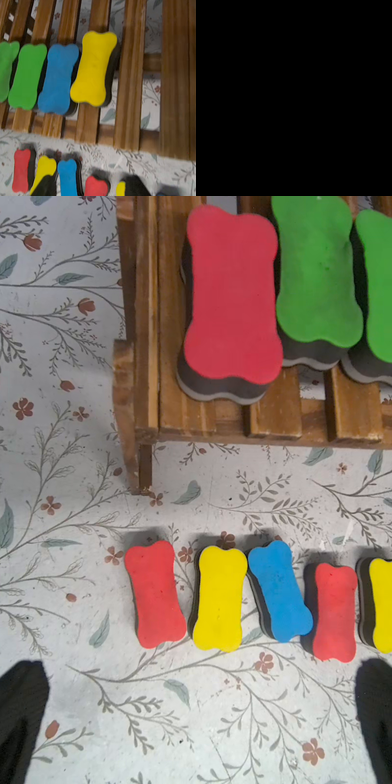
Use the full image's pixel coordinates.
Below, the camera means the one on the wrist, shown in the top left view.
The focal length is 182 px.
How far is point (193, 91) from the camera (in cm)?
16.2
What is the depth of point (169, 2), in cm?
19.1
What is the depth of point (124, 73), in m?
0.188
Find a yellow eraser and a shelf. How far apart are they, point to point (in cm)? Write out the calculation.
Yellow eraser: pixel (94, 68), depth ≈ 17.9 cm
Shelf: pixel (178, 62), depth ≈ 17.3 cm
Difference across the image ≈ 8.0 cm
Depth difference = 17.9 - 17.3 = 0.6 cm
Distance = √(difference across the image² + depth difference²) = √(8.0² + 0.6²) = 8.0 cm
